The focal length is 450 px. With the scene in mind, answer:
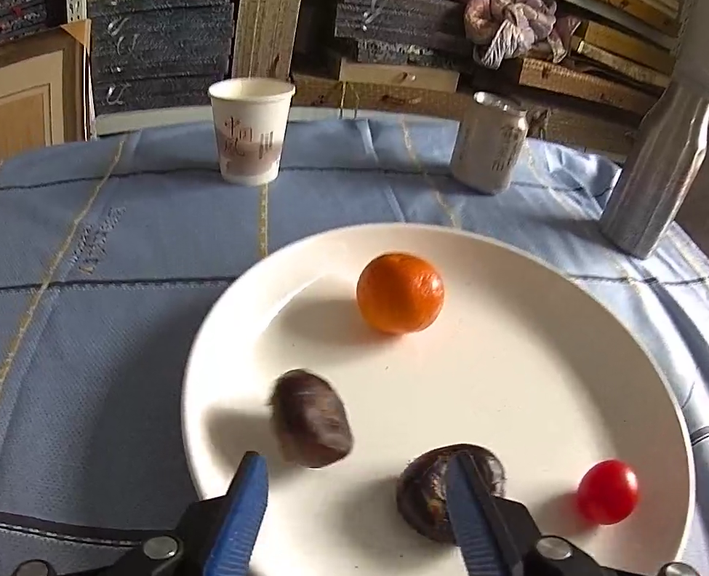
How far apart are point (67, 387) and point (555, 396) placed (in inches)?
10.67

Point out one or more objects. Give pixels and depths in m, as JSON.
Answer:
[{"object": "paper cup", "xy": [251, 130], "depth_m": 0.345}, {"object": "tall grey bottle", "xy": [661, 172], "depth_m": 0.347}, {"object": "can", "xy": [489, 142], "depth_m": 0.395}]

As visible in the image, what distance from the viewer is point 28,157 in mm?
401

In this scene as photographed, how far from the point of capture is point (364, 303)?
9.21 inches

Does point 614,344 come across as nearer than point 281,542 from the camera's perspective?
No

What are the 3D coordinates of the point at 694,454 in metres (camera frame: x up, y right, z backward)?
(-0.098, 0.220, -0.211)

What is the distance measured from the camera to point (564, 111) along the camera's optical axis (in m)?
1.223

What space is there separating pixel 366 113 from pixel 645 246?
973 mm

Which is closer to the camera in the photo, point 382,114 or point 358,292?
point 358,292

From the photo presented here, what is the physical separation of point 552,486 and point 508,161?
1.031 ft

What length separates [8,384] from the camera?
19.1 cm

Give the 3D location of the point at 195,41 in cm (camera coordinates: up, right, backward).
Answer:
(67.0, -41.4, -101.0)

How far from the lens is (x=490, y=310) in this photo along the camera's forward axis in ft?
0.904

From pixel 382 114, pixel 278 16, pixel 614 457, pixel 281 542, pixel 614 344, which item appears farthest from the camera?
pixel 382 114

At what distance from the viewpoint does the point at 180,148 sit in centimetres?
41.8

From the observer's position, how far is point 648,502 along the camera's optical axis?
6.61 inches

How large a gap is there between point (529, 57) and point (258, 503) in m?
1.328

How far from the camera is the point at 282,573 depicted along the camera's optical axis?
123mm
